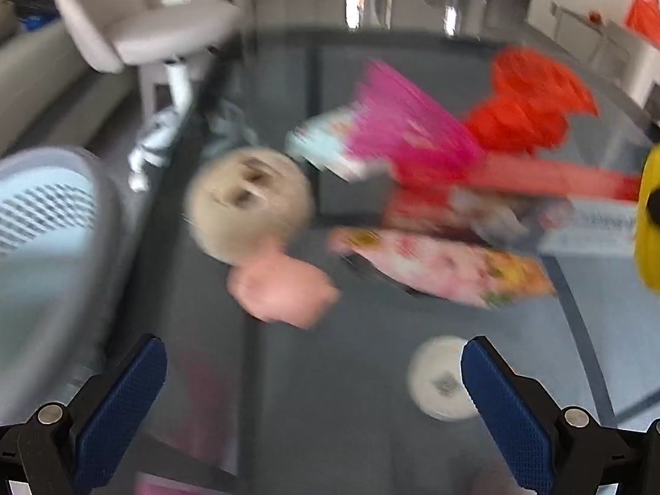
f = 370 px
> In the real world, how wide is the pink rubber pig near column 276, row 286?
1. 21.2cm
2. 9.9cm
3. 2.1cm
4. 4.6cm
4. 4.6cm
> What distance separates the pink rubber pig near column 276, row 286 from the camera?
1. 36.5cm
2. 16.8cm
2. 16.8cm
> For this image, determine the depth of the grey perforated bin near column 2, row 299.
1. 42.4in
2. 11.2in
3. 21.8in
2. 11.2in
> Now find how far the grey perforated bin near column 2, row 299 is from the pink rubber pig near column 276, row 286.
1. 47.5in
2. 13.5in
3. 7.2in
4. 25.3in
2. 13.5in
